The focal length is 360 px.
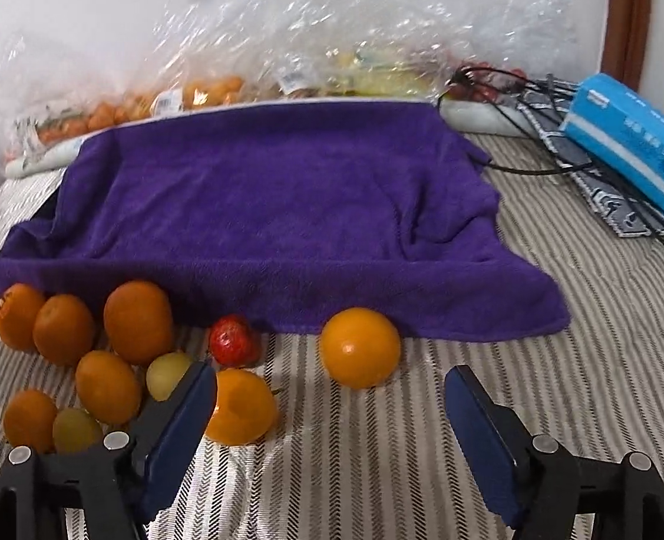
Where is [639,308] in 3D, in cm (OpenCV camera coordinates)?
(19.8, 2.4, 17.0)

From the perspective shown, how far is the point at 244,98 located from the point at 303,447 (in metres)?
0.35

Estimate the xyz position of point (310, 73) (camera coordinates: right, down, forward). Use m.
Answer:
(-0.022, -0.202, 0.335)

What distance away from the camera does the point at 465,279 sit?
15.3 centimetres

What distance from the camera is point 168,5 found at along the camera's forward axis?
0.32m

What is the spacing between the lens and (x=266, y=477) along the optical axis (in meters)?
0.13

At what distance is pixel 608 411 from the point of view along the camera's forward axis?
13.1cm

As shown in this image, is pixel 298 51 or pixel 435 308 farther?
pixel 298 51

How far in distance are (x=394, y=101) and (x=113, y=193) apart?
26.6 cm

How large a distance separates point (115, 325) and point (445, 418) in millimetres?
157

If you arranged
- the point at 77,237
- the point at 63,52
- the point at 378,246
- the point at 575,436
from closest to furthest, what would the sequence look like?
1. the point at 575,436
2. the point at 378,246
3. the point at 77,237
4. the point at 63,52

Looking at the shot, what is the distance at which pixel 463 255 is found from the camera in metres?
0.18

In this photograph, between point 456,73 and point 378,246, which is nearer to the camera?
point 378,246

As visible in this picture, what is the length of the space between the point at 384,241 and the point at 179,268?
4.53 inches

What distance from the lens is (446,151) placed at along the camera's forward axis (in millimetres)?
234

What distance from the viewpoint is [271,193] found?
260 millimetres

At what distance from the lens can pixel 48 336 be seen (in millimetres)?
152

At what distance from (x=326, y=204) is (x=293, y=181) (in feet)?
0.13

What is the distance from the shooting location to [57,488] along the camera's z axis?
49 millimetres

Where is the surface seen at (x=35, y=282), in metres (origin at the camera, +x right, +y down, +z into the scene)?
(-0.198, 0.008, 0.183)

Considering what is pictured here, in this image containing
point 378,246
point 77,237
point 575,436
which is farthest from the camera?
point 77,237

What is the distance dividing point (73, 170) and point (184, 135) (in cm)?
11.5
